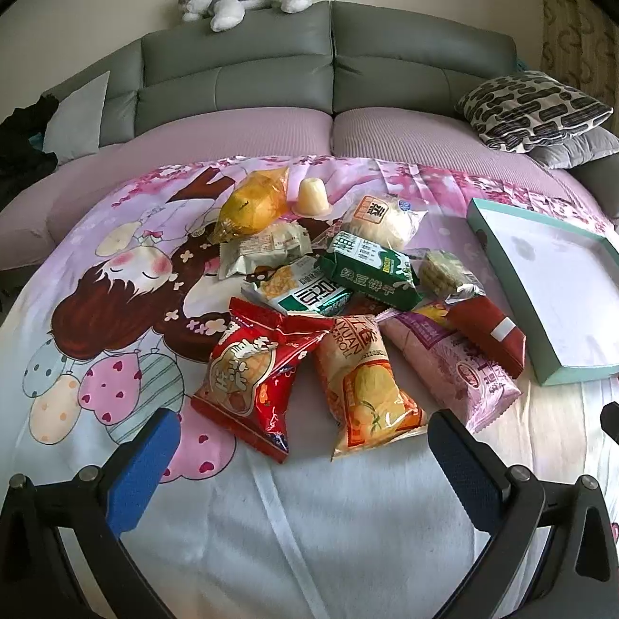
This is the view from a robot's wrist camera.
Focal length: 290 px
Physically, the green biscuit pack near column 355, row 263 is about 66 mm in length.
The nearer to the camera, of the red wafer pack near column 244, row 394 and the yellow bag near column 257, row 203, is the red wafer pack.
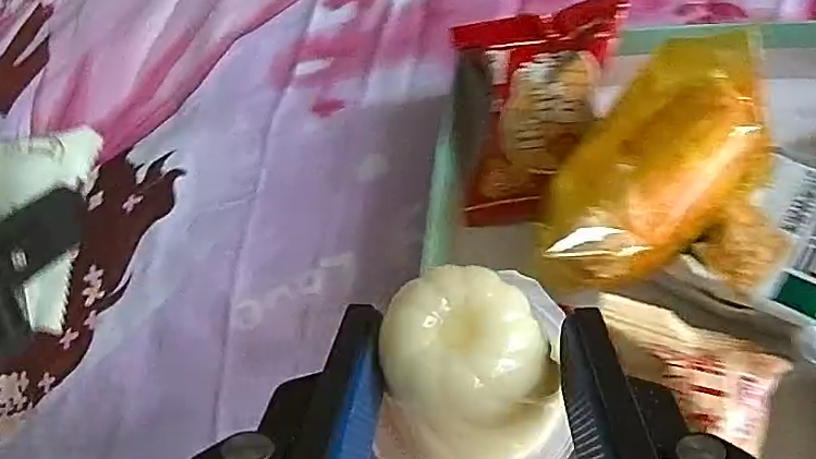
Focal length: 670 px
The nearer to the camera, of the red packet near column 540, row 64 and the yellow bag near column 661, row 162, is the yellow bag.
